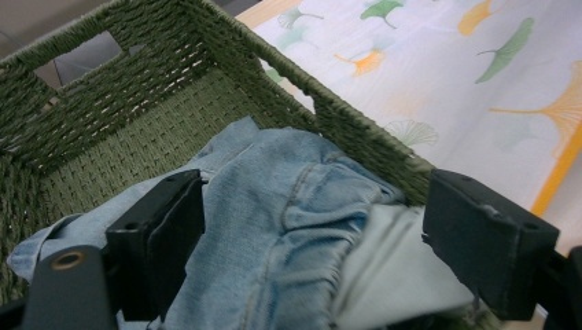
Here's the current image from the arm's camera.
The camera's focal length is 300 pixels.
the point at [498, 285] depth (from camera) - 6.7 centimeters
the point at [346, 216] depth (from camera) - 14.6 centimeters
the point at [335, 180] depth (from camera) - 16.4 centimeters
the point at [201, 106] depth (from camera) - 35.6 centimeters
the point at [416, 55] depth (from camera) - 34.1 centimeters
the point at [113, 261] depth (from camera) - 6.6 centimeters
